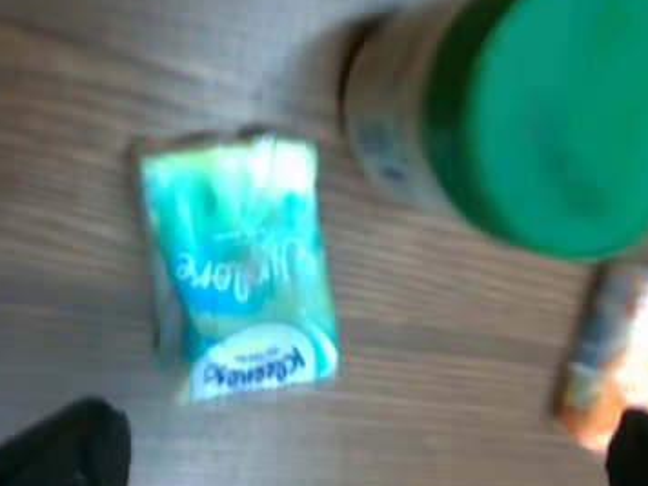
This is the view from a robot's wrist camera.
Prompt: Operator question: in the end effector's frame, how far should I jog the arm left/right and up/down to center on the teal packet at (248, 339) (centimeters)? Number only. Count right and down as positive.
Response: [-3.2, 2.9]

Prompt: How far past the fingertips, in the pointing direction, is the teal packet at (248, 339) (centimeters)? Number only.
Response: 6.3

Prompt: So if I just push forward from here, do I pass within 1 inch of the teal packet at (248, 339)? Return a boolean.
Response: False

